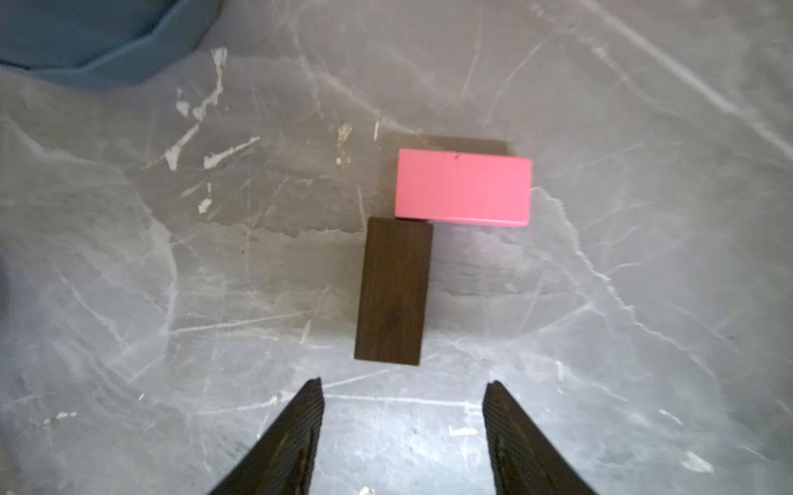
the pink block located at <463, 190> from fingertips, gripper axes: right 1.1 inches, up 2.0 inches, forward 2.2 inches
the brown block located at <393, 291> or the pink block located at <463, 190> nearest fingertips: brown block
